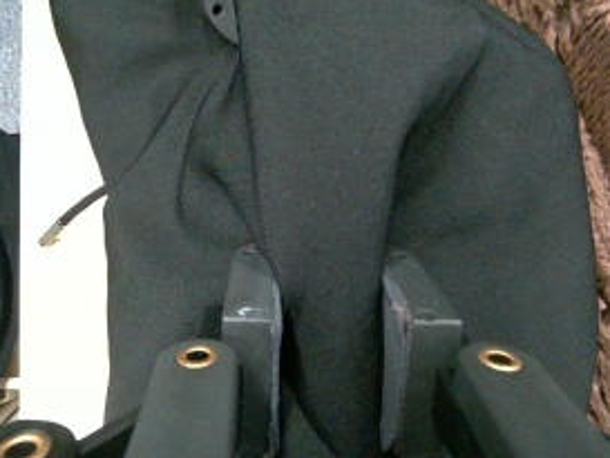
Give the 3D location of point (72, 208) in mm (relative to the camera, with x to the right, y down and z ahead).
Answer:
(-121, -10, 246)

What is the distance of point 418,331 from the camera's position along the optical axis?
0.072m

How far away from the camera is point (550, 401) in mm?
62

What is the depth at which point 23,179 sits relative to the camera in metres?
0.255

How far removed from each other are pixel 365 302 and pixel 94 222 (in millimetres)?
206

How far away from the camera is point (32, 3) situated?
0.304m

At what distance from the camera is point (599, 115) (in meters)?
0.178

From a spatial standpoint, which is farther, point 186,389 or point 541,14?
point 541,14

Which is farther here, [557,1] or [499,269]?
[557,1]

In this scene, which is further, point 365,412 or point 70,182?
point 70,182

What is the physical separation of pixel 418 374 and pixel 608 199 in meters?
0.144

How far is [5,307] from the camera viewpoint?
28.9 cm

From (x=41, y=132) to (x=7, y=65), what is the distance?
0.961 metres

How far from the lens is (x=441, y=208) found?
0.117 metres

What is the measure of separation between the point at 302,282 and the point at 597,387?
0.175 meters

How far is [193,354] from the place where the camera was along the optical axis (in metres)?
0.069

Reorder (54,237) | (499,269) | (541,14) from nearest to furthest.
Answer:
1. (499,269)
2. (541,14)
3. (54,237)

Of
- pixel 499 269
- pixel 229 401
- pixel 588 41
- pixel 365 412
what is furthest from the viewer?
pixel 588 41

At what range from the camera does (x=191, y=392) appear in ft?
0.199

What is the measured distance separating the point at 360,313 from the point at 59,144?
24.3cm

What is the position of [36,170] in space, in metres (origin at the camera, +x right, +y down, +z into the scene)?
(-0.148, -0.032, 0.258)

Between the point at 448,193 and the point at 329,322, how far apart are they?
0.051 meters

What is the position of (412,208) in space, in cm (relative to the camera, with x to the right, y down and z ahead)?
(2.5, -0.5, 11.7)
